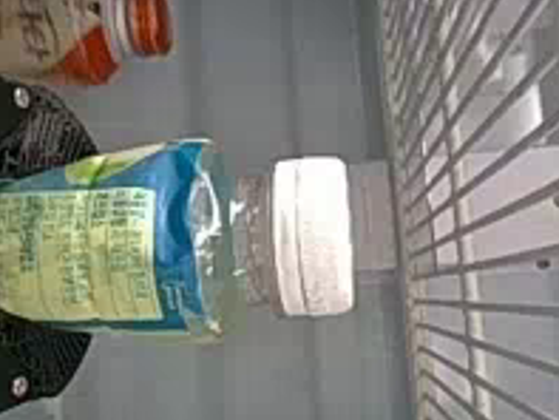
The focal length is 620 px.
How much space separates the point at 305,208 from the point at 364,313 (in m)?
0.35

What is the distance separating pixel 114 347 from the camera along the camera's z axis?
48.4 centimetres

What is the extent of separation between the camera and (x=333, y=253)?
147 millimetres

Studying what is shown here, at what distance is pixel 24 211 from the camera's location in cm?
14.4

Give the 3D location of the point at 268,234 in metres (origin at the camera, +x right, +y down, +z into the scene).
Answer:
(-0.003, 0.006, 0.148)

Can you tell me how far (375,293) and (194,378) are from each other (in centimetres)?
15.8

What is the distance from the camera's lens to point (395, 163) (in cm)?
46.7

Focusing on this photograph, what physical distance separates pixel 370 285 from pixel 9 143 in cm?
36.8

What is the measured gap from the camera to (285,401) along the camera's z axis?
476 millimetres

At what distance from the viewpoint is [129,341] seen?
483mm

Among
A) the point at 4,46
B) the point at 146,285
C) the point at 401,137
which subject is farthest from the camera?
the point at 401,137

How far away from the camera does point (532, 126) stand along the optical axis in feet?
1.57

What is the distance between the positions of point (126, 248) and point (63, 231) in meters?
0.01

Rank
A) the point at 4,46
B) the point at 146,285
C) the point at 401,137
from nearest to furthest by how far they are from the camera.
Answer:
the point at 146,285 < the point at 4,46 < the point at 401,137

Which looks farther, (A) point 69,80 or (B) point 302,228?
(A) point 69,80

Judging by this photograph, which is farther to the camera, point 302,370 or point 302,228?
point 302,370

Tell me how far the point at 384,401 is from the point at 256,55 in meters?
0.30

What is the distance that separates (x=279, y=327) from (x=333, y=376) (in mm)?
57

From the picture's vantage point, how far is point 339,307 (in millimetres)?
155

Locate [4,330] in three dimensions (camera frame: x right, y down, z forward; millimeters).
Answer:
(-63, 28, 140)

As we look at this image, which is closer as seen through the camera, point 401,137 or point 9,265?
point 9,265

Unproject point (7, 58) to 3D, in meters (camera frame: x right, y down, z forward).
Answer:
(-0.149, -0.083, 0.344)

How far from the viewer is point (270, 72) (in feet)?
1.67
